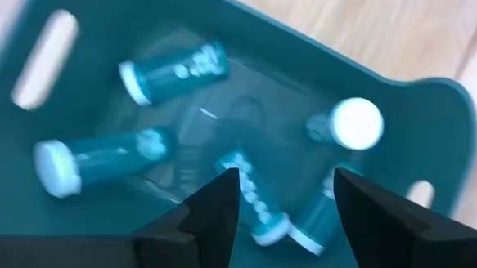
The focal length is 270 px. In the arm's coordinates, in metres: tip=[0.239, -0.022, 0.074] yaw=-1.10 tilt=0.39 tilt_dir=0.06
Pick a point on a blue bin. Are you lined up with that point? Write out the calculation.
Blue bin: at (425, 108)
Where the gripper would land: (259, 162)
Offset right in the picture ≈ 0.080 m
Offset up in the picture ≈ 0.033 m
Picture right, in the arm's axes = (cos(yaw), sin(yaw)) = (cos(-1.10), sin(-1.10)) = (0.454, -0.891)
Picture up, in the arm's axes = (-sin(yaw), cos(yaw)) = (0.891, 0.454)
Move = offset right × picture right + offset up × picture up = 0.080 × (0.454, -0.891) + 0.033 × (0.891, 0.454) = (0.066, -0.056) m
Target = tip + move = (0.239, -0.022) + (0.066, -0.056) = (0.305, -0.078) m
Distance to move = √(0.066² + (-0.056)²) = 0.087 m
Lined up (within 0.02 m)? 0.087 ≥ 0.02, so no
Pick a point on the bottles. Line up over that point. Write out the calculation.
Bottles: at (177, 71)
Where the gripper would land: (259, 162)
Offset right in the picture ≈ -0.055 m
Offset up in the picture ≈ 0.059 m
Picture right, in the arm's axes = (cos(yaw), sin(yaw)) = (cos(-1.10), sin(-1.10)) = (0.454, -0.891)
Picture up, in the arm's axes = (-sin(yaw), cos(yaw)) = (0.891, 0.454)
Move = offset right × picture right + offset up × picture up = -0.055 × (0.454, -0.891) + 0.059 × (0.891, 0.454) = (0.028, 0.076) m
Target = tip + move = (0.239, -0.022) + (0.028, 0.076) = (0.267, 0.054) m
Distance to move = √(0.028² + 0.076²) = 0.081 m
Lined up before the move (within 0.02 m)? 0.081 ≥ 0.02, so no
